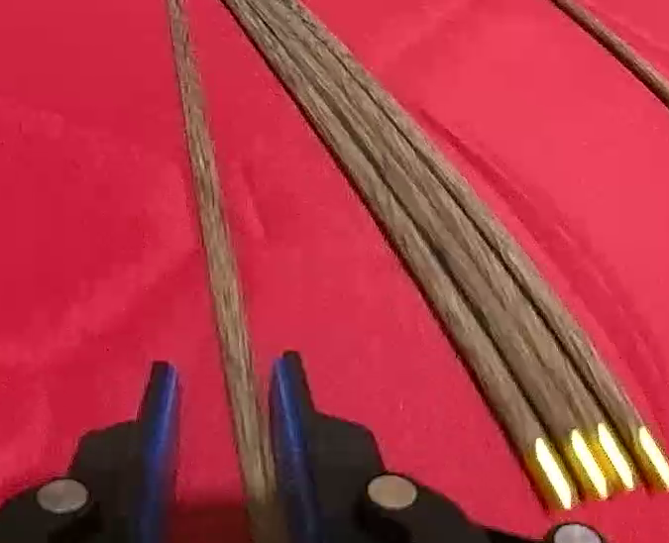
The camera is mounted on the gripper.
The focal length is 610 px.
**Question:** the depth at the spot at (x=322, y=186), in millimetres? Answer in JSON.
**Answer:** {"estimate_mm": 165}

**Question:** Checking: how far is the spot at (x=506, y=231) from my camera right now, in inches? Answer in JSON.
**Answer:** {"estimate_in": 6.5}

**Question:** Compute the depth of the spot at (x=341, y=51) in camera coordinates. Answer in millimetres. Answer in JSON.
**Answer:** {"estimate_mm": 190}

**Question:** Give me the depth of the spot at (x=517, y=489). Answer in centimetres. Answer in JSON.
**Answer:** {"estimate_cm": 12.9}

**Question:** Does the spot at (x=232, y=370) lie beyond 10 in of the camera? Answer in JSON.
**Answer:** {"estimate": false}

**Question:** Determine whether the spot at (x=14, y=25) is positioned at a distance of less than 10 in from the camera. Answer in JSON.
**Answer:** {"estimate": true}

